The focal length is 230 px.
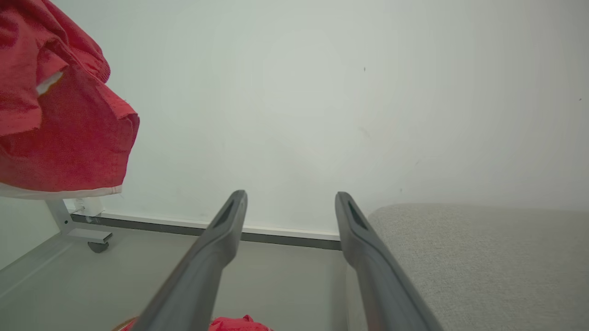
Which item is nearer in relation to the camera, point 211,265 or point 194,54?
point 211,265

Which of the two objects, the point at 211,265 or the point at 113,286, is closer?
the point at 211,265

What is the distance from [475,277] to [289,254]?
610 mm

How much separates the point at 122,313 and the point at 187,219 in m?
0.359

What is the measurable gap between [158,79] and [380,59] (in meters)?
0.632

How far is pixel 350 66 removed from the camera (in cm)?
57.4

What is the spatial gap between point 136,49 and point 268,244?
2.468ft

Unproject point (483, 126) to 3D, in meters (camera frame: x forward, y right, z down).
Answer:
(0.584, 0.507, -0.151)

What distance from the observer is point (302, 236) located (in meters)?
0.819

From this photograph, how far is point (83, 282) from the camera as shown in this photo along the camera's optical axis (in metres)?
0.689

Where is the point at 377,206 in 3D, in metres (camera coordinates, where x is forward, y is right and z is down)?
(0.735, 0.272, 0.076)

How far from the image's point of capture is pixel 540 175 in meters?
0.609

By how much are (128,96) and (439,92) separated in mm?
906

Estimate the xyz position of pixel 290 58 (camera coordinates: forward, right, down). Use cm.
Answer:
(58.7, -0.9, -32.7)

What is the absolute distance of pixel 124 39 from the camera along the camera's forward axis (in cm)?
62.2

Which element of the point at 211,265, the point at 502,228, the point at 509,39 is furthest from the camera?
the point at 509,39

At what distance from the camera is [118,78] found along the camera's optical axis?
0.675 m

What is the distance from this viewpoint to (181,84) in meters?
0.656

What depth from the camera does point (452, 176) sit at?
2.150 ft

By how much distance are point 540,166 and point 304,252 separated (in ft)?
2.493

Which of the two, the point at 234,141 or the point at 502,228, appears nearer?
the point at 502,228

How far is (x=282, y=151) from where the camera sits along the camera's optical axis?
699mm

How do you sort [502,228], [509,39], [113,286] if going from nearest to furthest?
[502,228] → [509,39] → [113,286]
